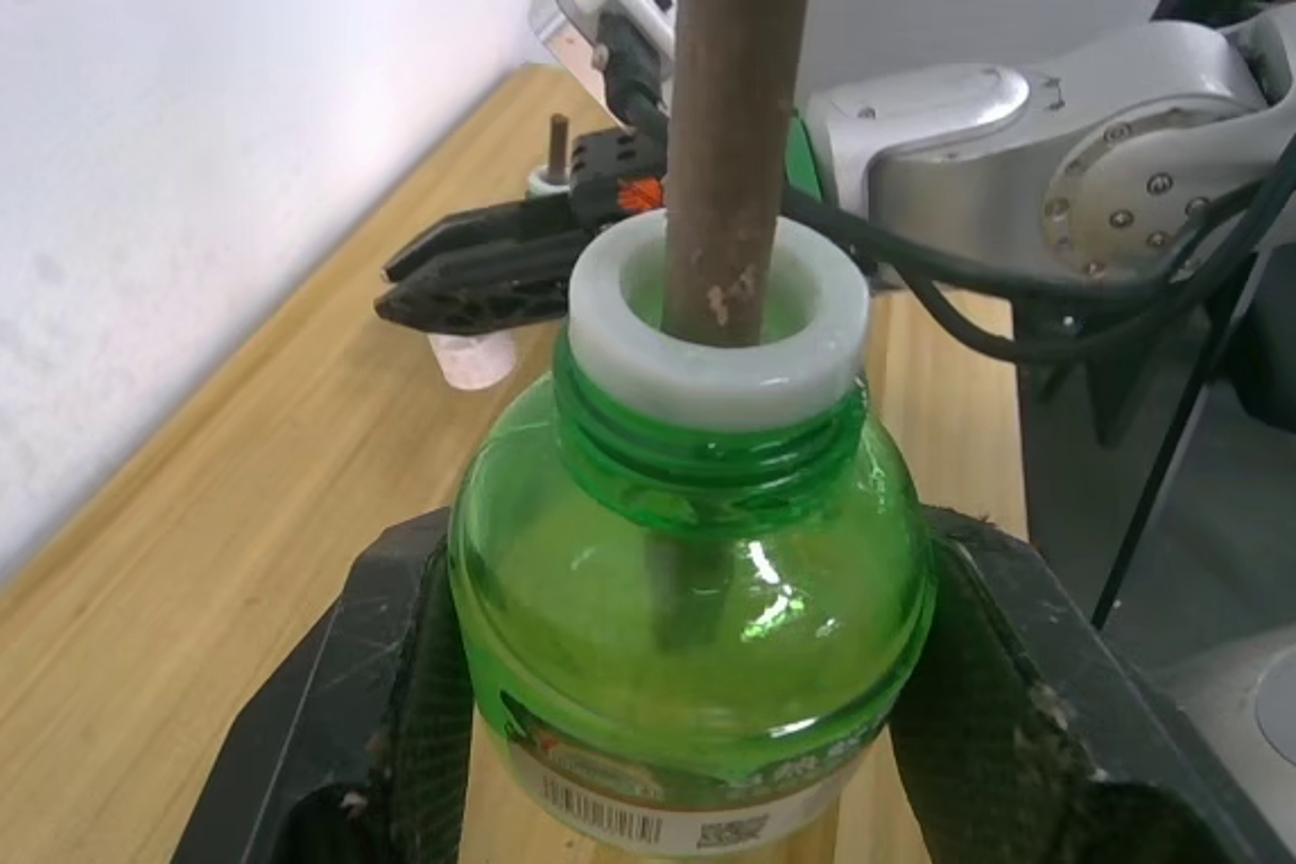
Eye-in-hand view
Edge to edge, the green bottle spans 3.9 centimetres.
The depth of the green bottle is 6.4 centimetres.
